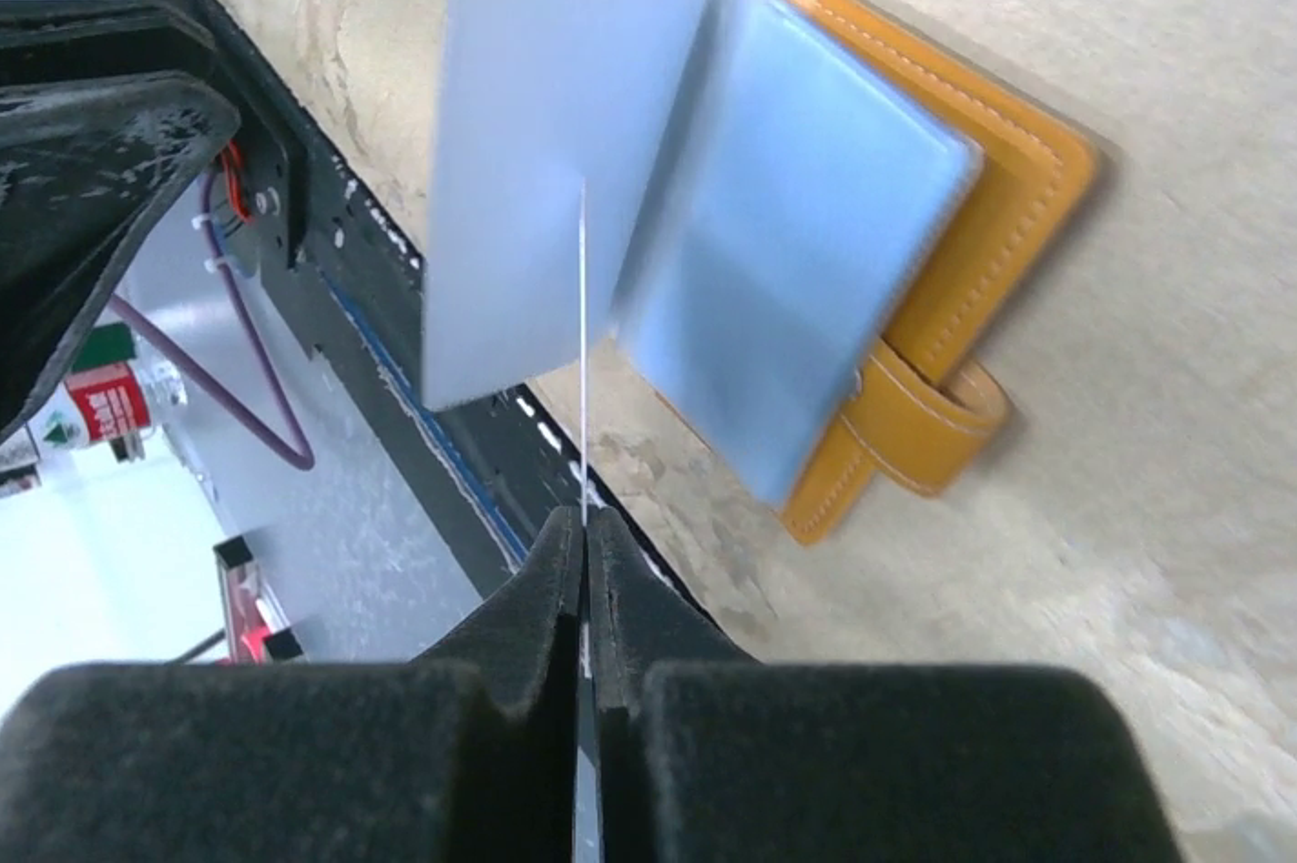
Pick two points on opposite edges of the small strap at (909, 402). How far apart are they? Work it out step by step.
Real span ≈ 2.5 cm
Opposite edges: (864, 368), (977, 453)
Apparent span = sqrt((977 - 864)^2 + (453 - 368)^2) = 141 px
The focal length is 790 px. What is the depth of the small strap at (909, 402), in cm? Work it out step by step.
Distance from the camera = focal length * real span / apparent span = 790 * 2.5 / 141 = 14.0 cm
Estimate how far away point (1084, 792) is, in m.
0.031
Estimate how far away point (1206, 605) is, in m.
0.128
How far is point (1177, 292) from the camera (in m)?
0.117
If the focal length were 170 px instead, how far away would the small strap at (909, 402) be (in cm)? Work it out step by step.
Distance from the camera = focal length * real span / apparent span = 170 * 2.5 / 141 = 3.0 cm
